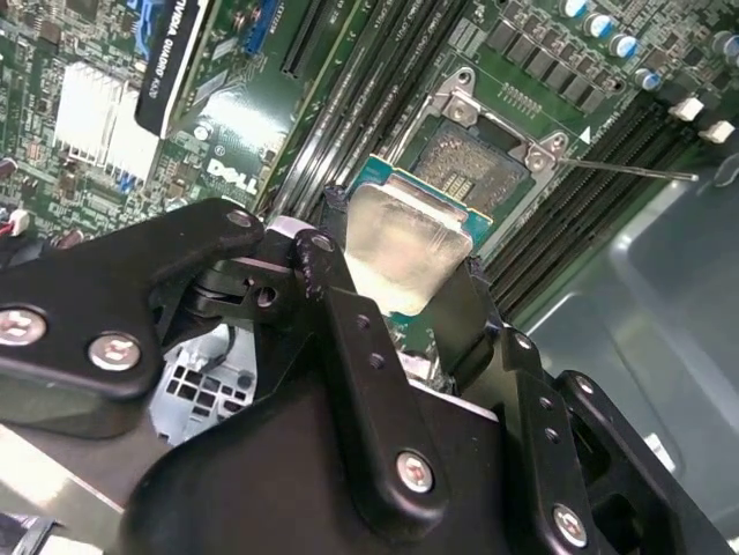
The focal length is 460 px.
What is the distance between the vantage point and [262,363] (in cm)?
10.3

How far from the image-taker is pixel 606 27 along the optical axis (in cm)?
18.2

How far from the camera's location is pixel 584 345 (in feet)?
0.774

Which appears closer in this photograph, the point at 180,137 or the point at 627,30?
the point at 627,30

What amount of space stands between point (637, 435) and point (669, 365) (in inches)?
4.33

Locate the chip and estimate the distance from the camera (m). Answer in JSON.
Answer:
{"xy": [401, 250], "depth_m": 0.147}

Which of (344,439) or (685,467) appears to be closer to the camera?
(344,439)

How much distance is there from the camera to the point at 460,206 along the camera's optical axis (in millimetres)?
142

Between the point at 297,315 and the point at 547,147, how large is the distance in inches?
6.70

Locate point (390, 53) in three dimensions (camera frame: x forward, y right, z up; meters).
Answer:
(0.196, 0.010, 0.095)

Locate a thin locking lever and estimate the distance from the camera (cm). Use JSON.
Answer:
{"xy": [636, 171], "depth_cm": 22.0}

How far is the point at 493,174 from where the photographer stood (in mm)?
224

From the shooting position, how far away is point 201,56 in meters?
0.135

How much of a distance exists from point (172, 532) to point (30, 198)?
25.6 centimetres

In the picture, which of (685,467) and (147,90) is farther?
(685,467)

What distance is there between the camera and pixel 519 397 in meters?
0.092

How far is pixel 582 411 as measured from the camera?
10.4 centimetres

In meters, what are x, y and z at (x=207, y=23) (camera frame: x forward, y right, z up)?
(0.130, -0.046, 0.072)

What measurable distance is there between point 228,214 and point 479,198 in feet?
0.517
